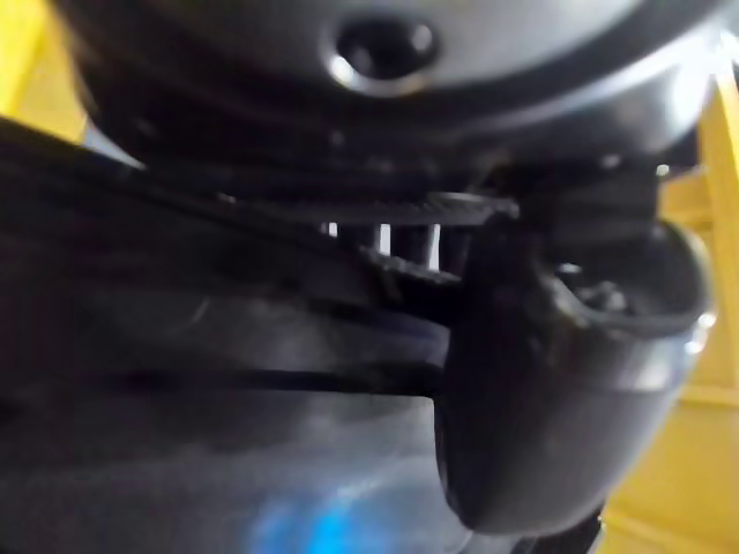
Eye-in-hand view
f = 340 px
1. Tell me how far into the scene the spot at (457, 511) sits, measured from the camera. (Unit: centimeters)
Approximately 7.0 cm.
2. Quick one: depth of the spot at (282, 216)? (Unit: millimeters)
That's 66 mm.
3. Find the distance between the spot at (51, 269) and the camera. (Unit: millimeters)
Looks like 53 mm.
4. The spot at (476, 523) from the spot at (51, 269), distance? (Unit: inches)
3.4 in or so.
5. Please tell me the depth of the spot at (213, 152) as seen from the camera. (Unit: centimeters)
It's roughly 5.3 cm from the lens.
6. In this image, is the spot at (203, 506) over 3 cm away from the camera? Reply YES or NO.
YES
